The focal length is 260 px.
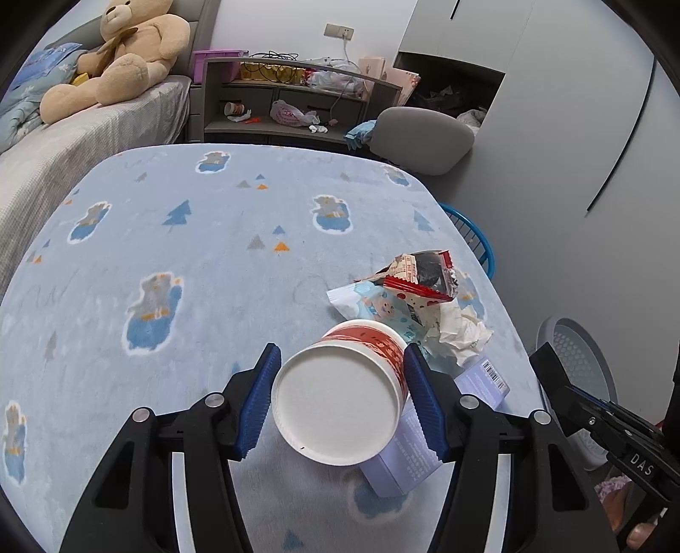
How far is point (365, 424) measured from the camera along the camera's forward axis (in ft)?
0.306

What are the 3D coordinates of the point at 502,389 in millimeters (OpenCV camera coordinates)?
(142, 87, 187)

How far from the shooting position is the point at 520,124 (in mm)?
530

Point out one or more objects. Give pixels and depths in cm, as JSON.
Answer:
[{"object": "paper cup", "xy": [340, 391], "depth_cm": 9.9}, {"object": "blue blanket-covered table", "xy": [213, 255], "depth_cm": 24.0}]

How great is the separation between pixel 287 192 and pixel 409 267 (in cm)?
23.8

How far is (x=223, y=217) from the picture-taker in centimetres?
27.9

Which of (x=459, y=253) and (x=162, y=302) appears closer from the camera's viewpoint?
(x=162, y=302)

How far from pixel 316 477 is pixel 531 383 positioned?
0.870ft

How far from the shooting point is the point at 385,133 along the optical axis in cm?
67.6

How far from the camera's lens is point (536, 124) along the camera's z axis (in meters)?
0.474

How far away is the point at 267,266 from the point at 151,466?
218 millimetres

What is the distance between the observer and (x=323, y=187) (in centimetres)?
37.6

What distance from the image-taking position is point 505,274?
66.8cm

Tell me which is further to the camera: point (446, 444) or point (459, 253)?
point (459, 253)

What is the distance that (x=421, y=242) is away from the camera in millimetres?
351

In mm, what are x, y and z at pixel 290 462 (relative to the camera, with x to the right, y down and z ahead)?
(-34, 115, 146)

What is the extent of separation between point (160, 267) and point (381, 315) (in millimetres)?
214

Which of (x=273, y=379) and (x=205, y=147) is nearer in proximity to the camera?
(x=273, y=379)
